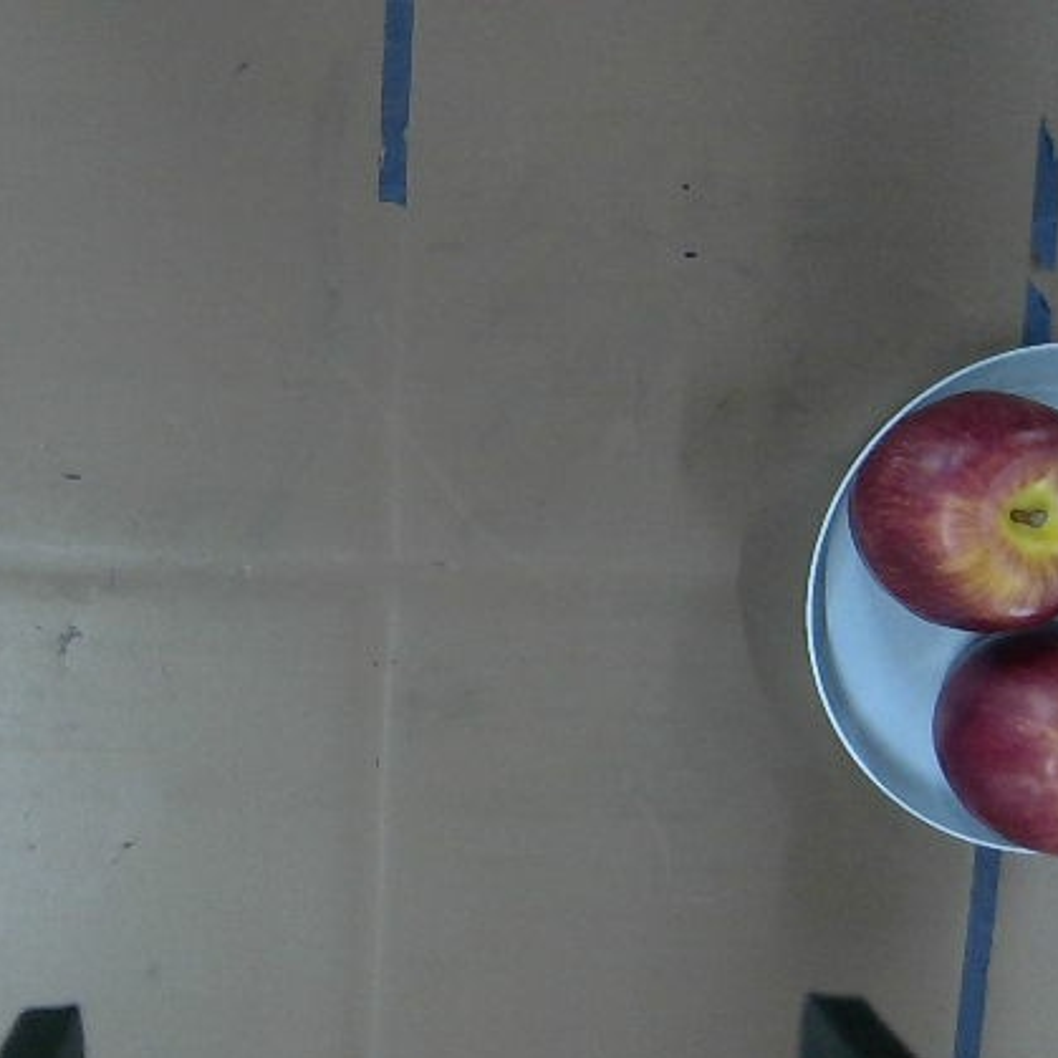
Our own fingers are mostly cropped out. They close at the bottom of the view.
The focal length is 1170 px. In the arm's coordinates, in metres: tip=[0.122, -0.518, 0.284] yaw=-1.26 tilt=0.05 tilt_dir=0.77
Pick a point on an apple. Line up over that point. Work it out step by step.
Apple: at (986, 506)
Spot straight below the gripper: (400, 724)
Gap right in the image ≈ 0.180 m
Gap up in the image ≈ 0.077 m
Image right, in the arm's axes = (cos(yaw), sin(yaw)) = (cos(-1.26), sin(-1.26)) = (0.306, -0.952)
Image up, in the arm's axes = (-sin(yaw), cos(yaw)) = (0.952, 0.306)
Move = gap right × image right + gap up × image up = 0.180 × (0.306, -0.952) + 0.077 × (0.952, 0.306) = (0.128, -0.148) m
Goal = tip + move = (0.122, -0.518) + (0.128, -0.148) = (0.250, -0.666) m
Distance to move = √(0.128² + (-0.148)²) = 0.196 m
Lined up before moving (within 0.02 m)? 0.196 ≥ 0.02, so no
